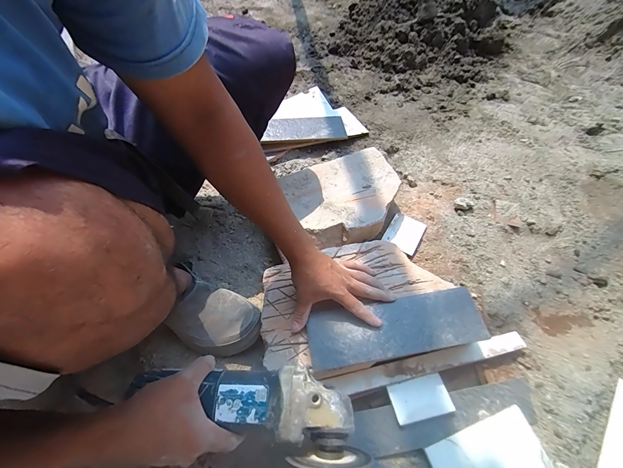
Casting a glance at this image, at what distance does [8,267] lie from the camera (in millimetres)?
123

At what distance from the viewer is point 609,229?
0.62 meters

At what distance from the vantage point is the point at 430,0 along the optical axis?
3.307 feet

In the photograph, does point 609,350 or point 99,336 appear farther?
point 609,350

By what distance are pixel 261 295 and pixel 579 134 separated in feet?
3.04

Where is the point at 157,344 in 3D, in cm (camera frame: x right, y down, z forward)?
(-26.9, 19.4, 49.6)

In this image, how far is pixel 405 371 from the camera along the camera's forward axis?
45.6cm

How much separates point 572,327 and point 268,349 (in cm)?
56.0

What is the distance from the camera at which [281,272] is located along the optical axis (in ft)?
1.71

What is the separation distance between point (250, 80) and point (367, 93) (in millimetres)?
587

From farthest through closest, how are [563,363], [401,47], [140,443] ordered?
[401,47], [563,363], [140,443]

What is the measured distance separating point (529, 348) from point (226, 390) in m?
0.50

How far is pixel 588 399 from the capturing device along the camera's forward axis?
445 millimetres

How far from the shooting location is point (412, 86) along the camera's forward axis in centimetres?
93.0

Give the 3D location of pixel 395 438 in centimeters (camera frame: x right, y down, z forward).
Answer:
(12.3, 29.8, 41.5)

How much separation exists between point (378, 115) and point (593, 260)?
62.7cm

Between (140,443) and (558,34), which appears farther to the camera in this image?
(558,34)

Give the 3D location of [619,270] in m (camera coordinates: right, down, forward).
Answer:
(0.624, 0.073, 0.574)

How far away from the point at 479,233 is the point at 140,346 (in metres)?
0.70

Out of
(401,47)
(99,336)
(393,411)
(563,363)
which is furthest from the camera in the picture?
(401,47)

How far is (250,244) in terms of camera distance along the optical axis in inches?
24.91

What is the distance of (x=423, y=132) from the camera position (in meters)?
0.81

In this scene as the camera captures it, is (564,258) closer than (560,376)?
No
